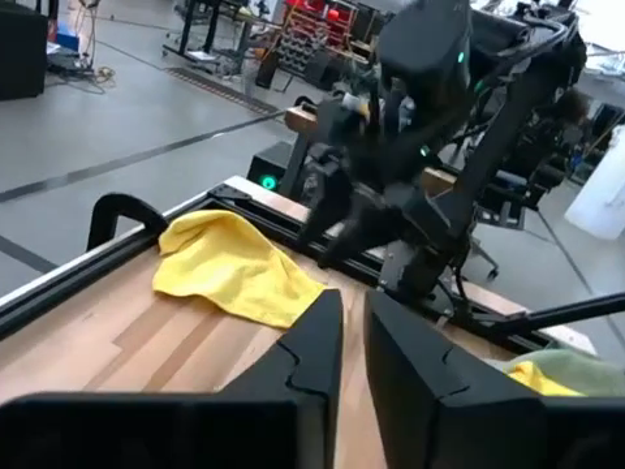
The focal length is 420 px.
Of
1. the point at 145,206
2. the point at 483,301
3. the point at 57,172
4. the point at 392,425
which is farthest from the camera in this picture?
the point at 57,172

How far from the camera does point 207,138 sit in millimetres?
3348

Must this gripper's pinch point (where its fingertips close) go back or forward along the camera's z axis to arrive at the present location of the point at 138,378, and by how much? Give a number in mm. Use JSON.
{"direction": "forward", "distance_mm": 258}

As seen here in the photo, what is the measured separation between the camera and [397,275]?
658 mm

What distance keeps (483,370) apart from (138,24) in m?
6.450

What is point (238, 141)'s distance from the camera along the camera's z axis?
354.1cm

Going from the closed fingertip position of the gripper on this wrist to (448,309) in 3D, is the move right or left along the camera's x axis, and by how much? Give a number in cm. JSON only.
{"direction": "right", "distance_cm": 19.8}

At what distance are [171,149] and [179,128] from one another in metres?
0.433

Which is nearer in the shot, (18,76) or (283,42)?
(18,76)

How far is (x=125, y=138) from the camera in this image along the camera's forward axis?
2.874 m

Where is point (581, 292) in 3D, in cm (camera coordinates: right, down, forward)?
(202.0, 43.6, 309.7)

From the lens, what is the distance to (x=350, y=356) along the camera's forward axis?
1.615 feet

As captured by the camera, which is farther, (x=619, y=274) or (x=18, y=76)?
(x=619, y=274)

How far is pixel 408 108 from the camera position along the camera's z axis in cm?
34.5

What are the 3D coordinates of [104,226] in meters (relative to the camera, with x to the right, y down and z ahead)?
(-0.274, -0.011, 0.561)

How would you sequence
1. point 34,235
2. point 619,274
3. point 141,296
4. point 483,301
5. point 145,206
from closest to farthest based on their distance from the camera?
point 141,296 < point 145,206 < point 483,301 < point 34,235 < point 619,274

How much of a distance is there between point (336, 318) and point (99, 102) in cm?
370.8

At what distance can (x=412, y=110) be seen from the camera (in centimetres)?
34.5

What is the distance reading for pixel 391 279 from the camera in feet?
2.156

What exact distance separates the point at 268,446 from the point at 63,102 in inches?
142.21

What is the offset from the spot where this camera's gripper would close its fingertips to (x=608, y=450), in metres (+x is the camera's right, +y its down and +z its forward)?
(0.013, -0.001, -0.074)

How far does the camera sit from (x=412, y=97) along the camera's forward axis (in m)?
0.333

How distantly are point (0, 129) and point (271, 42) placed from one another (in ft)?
10.952

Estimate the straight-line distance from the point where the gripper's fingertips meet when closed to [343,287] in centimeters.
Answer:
51.9

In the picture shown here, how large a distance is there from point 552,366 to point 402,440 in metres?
0.583

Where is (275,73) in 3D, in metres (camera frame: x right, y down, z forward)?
(-0.448, -1.952, 5.141)

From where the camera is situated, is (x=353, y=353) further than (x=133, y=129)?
No
